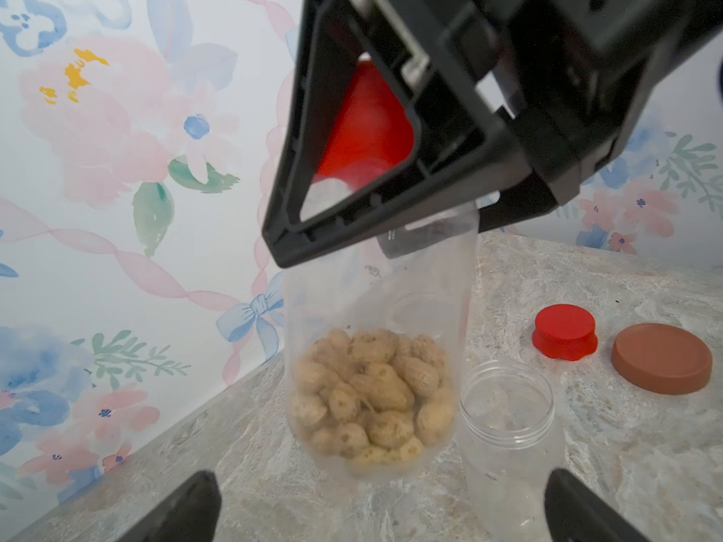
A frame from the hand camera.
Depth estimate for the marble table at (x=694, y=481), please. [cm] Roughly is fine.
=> 25
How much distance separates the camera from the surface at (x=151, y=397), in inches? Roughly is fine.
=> 20
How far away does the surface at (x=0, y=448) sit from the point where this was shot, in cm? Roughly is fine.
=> 42
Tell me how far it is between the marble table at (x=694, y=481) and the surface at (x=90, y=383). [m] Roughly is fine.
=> 0.65
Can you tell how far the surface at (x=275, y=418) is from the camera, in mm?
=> 446
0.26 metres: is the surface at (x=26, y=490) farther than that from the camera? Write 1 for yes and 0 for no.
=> 1
